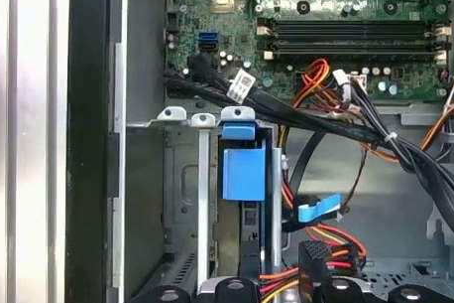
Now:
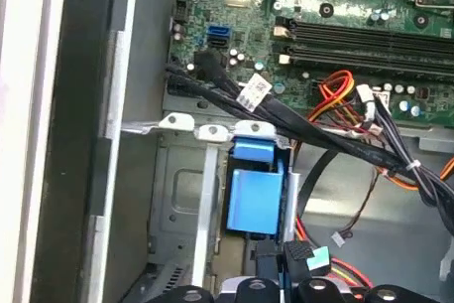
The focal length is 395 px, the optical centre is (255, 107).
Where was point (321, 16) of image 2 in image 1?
[299, 13]
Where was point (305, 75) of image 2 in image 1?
[289, 67]
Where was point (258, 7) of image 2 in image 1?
[241, 11]
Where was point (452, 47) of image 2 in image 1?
[421, 28]
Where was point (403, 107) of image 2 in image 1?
[382, 88]
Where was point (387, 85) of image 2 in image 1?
[364, 69]
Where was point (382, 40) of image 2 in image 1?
[356, 28]
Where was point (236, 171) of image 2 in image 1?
[225, 150]
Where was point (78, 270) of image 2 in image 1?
[102, 243]
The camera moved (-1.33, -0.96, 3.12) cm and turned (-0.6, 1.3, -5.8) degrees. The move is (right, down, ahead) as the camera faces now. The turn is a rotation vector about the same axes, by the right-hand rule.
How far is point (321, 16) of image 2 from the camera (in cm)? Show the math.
In image 1: (299, 13)
Lens distortion: small
With the camera's turn undone = (299, 13) rotated by (0.6, -1.3, 5.8) degrees = (300, 13)
Parallax in x = 300 − 321 = -21 px
Pixels from centre = 300 − 255 = 45 px
Depth = (focal length × move right − pixels from centre × move ahead) / parallax = (395 × (-1.33) − 45 × 3.12) / (-21) = (-525.35 − 140.4) / (-21) = -665.75 / (-21) = 31.7 cm
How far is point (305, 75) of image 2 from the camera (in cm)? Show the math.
In image 1: (289, 67)
Lens distortion: small
With the camera's turn undone = (289, 67) rotated by (0.6, -1.3, 5.8) degrees = (284, 66)
Parallax in x = 284 − 305 = -21 px
Pixels from centre = 284 − 255 = 29 px
Depth = (focal length × move right − pixels from centre × move ahead) / parallax = (395 × (-1.33) − 29 × 3.12) / (-21) = (-525.35 − 90.48) / (-21) = -615.83 / (-21) = 29.3 cm
